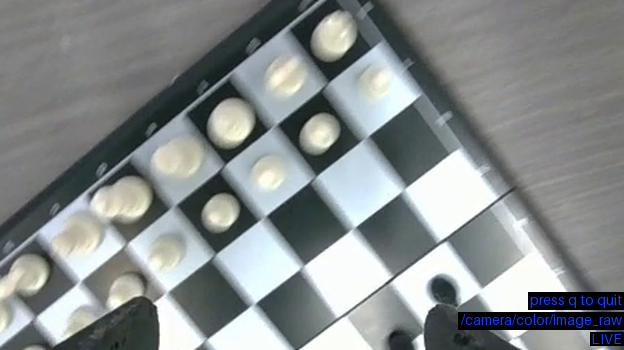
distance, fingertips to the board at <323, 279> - 15.5 cm.
